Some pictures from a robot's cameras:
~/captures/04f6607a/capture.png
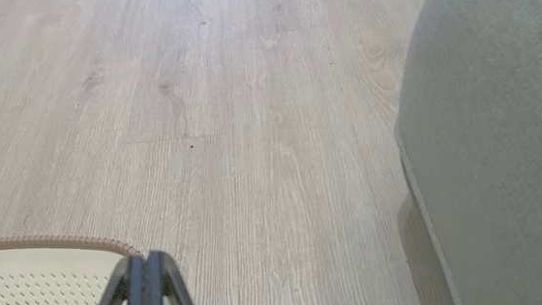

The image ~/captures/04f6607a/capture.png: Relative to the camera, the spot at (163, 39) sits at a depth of 1087 millimetres.
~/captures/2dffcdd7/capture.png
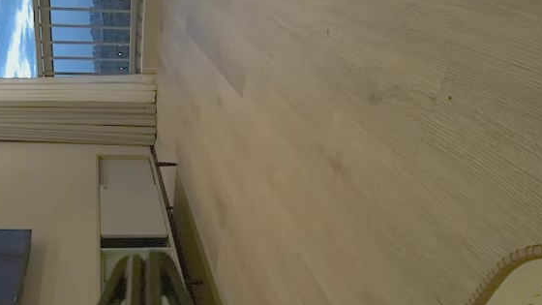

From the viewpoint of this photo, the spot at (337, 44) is 1106 millimetres away.
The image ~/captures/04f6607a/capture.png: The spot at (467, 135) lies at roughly 422 millimetres from the camera.
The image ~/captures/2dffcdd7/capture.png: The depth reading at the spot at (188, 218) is 2645 millimetres.
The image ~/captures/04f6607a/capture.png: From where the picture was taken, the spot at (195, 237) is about 661 millimetres away.
